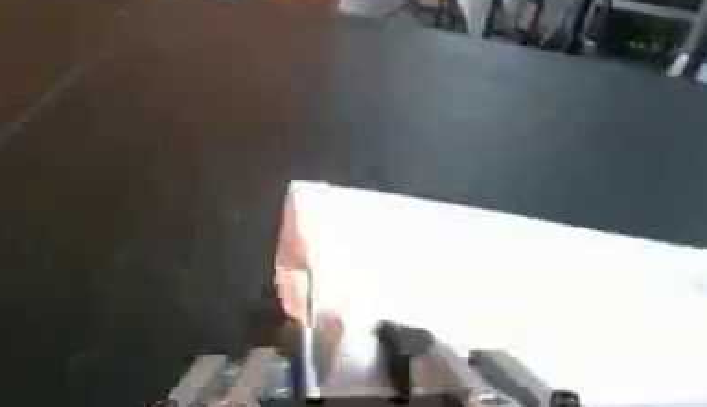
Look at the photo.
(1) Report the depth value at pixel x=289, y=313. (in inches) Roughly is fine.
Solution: Roughly 10 inches from the viewpoint.
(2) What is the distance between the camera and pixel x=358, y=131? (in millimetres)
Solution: About 403 millimetres from the camera.
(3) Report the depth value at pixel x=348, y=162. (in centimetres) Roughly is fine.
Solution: I'd estimate 36 centimetres.
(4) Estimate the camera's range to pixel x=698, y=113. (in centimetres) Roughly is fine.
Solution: Maybe 55 centimetres.
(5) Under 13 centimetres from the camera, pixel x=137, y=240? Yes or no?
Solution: No.
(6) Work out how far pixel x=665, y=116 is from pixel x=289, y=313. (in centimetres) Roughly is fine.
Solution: Close to 42 centimetres.
